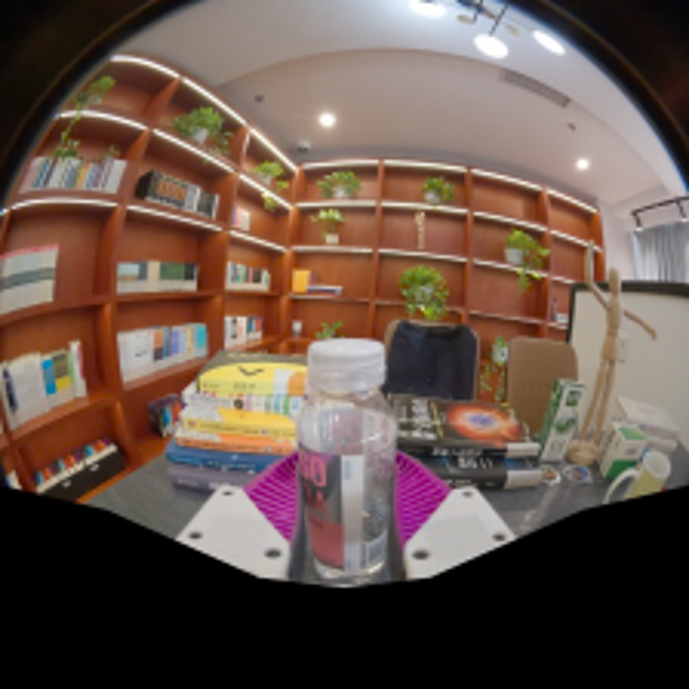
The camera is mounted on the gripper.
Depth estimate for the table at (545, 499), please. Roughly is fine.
It's 0.22 m away.
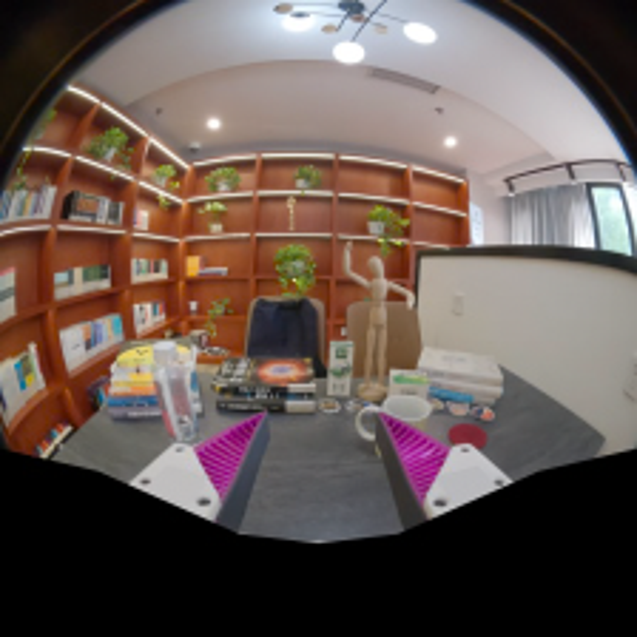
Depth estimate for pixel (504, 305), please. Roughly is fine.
It's 0.70 m away.
